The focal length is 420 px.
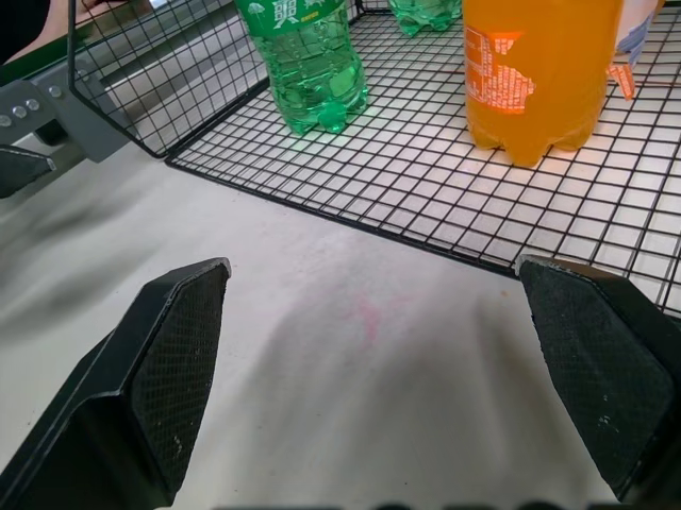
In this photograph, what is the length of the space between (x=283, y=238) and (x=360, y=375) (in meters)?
0.088

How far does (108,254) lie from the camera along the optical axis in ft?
0.802

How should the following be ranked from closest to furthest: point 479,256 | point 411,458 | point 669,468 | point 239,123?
point 669,468, point 411,458, point 479,256, point 239,123

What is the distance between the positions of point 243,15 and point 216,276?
0.199 metres

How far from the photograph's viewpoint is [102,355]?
0.063m

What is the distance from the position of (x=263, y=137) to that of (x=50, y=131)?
0.198 meters

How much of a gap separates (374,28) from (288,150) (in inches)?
7.32

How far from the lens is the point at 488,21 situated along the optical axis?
16.6 cm

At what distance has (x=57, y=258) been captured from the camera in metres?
0.255

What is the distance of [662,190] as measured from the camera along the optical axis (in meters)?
0.166

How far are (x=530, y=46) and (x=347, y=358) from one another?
143mm

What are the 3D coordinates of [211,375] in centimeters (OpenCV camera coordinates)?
(-2.6, 2.6, 8.8)

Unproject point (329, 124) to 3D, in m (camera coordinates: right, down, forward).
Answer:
(-0.003, -0.083, 0.271)

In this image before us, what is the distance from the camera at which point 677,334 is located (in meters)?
0.063

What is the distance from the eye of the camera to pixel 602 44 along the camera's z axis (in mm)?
168

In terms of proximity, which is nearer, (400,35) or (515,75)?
(515,75)

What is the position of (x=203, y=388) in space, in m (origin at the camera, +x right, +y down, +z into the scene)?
(-0.026, 0.027, 0.083)

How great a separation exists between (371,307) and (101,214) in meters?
0.213

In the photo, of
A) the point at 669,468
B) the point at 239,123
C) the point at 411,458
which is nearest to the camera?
the point at 669,468

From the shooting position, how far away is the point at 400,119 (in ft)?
0.857

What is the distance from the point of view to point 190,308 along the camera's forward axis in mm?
79

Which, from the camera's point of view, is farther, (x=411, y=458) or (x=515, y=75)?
(x=515, y=75)
